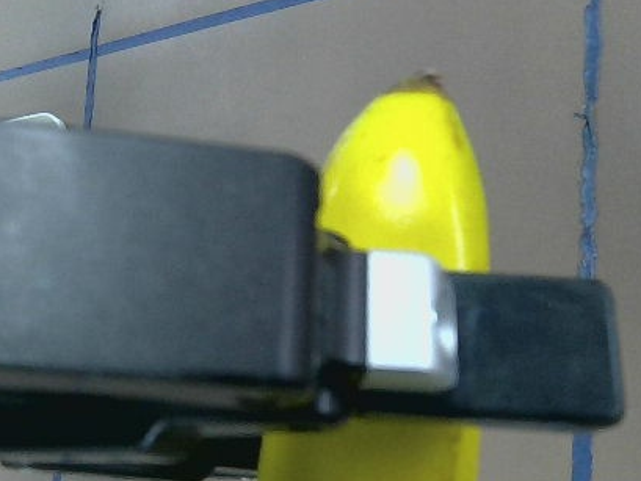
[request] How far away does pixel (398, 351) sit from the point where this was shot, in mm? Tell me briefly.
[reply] Looking through the camera, pixel (398, 351) is about 82 mm away.
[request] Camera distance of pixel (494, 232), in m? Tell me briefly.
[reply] In camera coordinates, pixel (494, 232) has a depth of 0.419 m.
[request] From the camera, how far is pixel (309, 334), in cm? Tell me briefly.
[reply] The camera sees pixel (309, 334) at a depth of 7.1 cm.
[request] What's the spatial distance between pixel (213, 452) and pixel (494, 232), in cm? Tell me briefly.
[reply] From pixel (213, 452) to pixel (494, 232) it is 31.9 cm.
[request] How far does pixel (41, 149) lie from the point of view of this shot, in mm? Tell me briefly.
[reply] The camera sees pixel (41, 149) at a depth of 70 mm.
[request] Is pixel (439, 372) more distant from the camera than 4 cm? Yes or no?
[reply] yes
